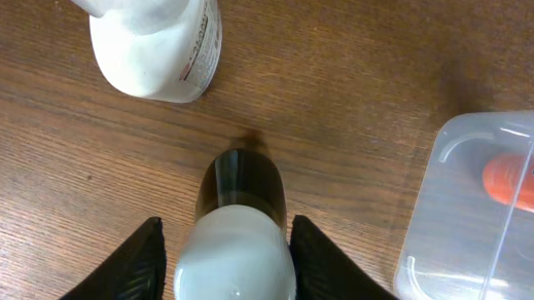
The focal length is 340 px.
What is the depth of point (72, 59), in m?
0.195
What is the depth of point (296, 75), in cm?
18.8
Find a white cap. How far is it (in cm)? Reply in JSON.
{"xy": [235, 265], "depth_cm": 7.5}
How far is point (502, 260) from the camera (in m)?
0.182
